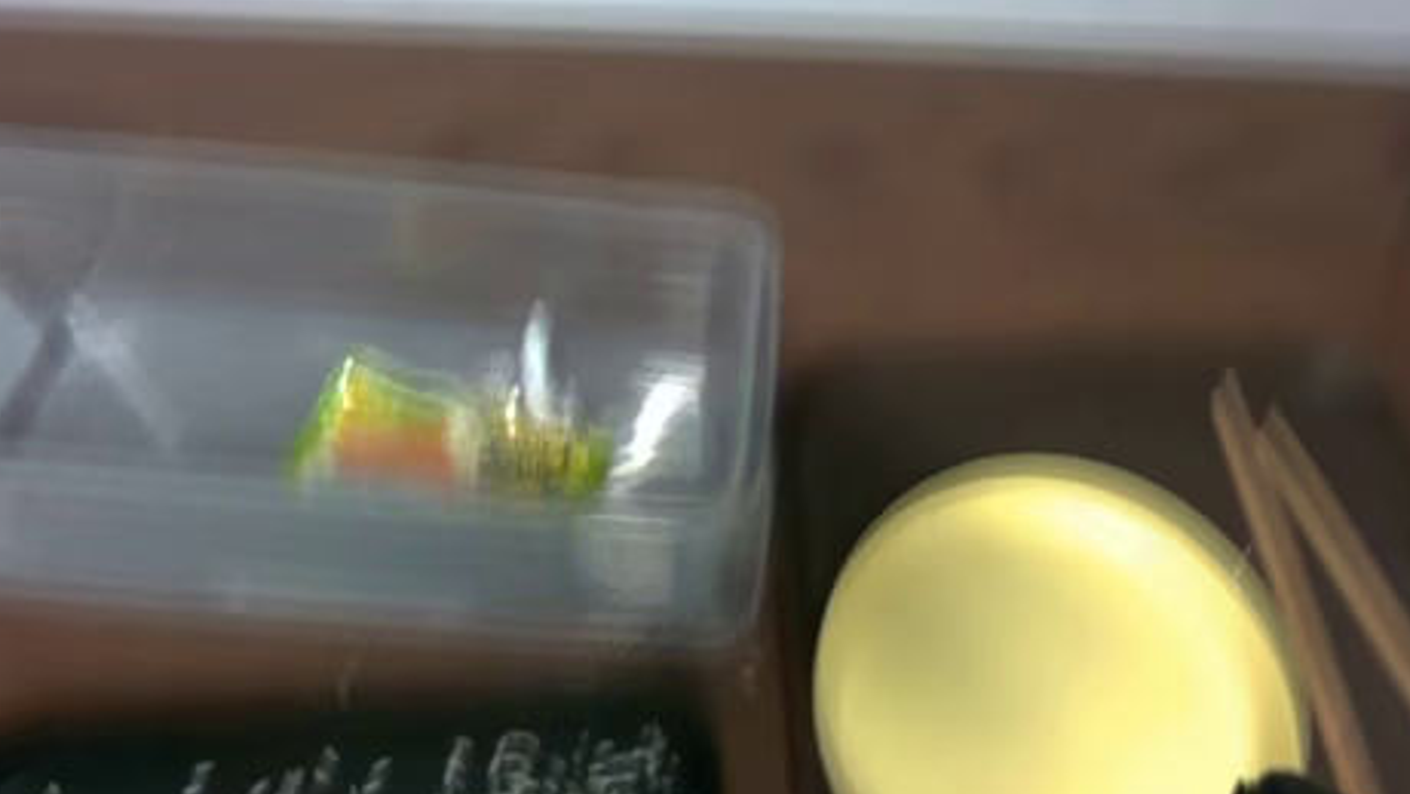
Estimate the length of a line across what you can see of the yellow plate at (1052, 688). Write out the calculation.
Real size ≈ 18.5 cm
Edges: (816, 703), (1301, 703)
Apparent size = 1301 - 816 = 485 px
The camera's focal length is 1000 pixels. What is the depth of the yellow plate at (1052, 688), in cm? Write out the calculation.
Distance from the camera = focal length × real size / apparent size = 1000 × 18.5 / 485 = 38.1 cm
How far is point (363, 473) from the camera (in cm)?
39.5
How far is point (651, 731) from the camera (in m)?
0.372
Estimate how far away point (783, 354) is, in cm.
46.5
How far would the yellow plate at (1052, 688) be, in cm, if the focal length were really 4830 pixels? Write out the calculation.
Distance from the camera = focal length × real size / apparent size = 4830 × 18.5 / 485 = 184.2 cm
